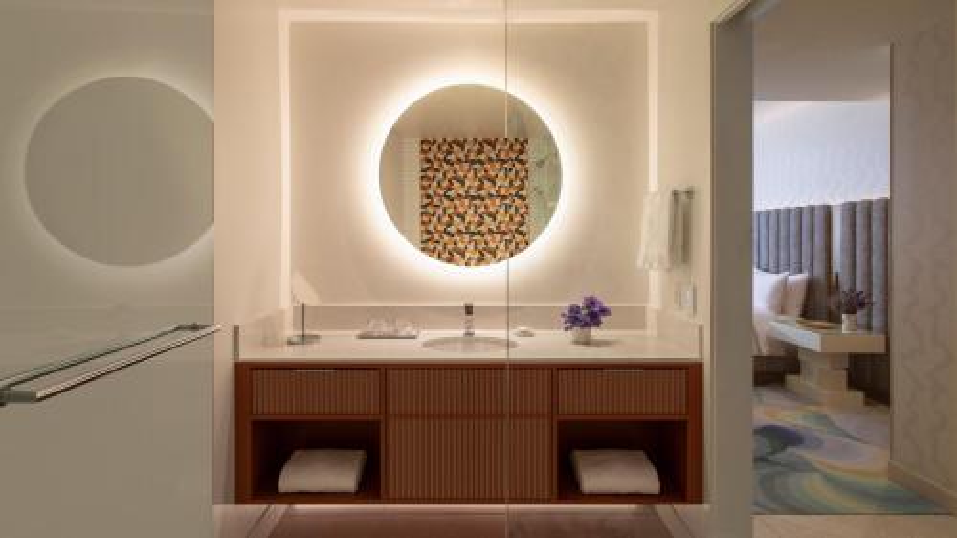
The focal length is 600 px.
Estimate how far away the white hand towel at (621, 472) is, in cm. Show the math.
Opposite edges: (574, 472), (658, 473)
True size ≈ 31.0 cm
Size in pixels = √((658 - 574)² + (473 - 472)²) = 84 px
Depth = focal length · true size / size in pixels = 600 · 31.0 / 84 = 221.4 cm
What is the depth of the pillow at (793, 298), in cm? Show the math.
Opposite edges: (801, 273), (792, 317)
True size ≈ 34.2 cm
Size in pixels = √((801 - 792)² + (317 - 273)²) = 45 px
Depth = focal length · true size / size in pixels = 600 · 34.2 / 45 = 456.0 cm
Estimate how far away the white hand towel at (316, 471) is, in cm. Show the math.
Opposite edges: (279, 472), (363, 471)
True size ≈ 31.4 cm
Size in pixels = √((363 - 279)² + (472 - 471)²) = 84 px
Depth = focal length · true size / size in pixels = 600 · 31.4 / 84 = 224.3 cm
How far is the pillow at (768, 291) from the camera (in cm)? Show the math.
Opposite edges: (769, 272), (770, 311)
True size ≈ 30.3 cm
Size in pixels = √((770 - 769)² + (311 - 272)²) = 39 px
Depth = focal length · true size / size in pixels = 600 · 30.3 / 39 = 466.2 cm
